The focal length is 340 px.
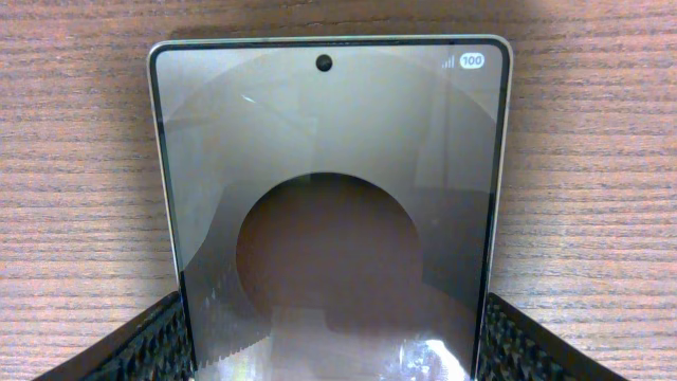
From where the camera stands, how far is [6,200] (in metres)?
0.090

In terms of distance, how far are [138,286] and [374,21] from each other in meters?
0.094

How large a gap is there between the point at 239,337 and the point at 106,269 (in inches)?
1.65

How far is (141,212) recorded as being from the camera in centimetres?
9.0

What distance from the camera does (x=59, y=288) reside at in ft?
0.316

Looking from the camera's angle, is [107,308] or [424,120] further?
[107,308]

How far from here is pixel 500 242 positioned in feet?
0.300

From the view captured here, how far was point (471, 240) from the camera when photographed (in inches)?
3.32

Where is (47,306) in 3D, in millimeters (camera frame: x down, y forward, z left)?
(33, 98, 85)

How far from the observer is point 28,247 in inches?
3.67

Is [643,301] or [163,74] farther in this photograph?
[643,301]

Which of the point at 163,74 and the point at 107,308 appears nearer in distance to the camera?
the point at 163,74

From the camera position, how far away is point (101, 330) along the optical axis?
0.100 meters

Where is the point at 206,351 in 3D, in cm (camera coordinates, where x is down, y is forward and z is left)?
(4.3, 9.2, 3.6)

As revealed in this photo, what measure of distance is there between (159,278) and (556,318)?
0.113 m

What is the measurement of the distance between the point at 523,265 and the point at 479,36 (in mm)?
60

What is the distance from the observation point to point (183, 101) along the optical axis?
7.6cm

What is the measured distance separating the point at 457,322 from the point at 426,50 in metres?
0.068

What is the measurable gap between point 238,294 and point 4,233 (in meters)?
0.067

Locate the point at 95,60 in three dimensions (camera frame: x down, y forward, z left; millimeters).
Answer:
(-31, 81, 58)

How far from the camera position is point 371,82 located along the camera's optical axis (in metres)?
0.074
